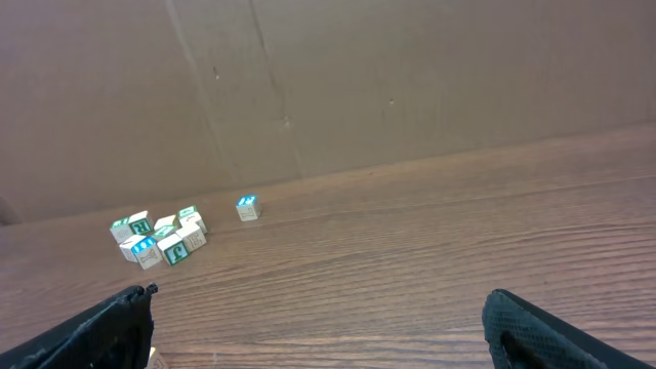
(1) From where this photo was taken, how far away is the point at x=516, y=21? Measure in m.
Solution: 0.496 meters
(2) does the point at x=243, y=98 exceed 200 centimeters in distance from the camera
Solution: no
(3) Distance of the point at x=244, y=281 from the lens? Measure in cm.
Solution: 41.1 centimeters
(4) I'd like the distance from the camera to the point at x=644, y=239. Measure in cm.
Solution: 32.5 centimeters
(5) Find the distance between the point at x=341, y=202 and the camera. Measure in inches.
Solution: 20.9 inches
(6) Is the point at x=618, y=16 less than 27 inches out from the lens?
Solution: yes
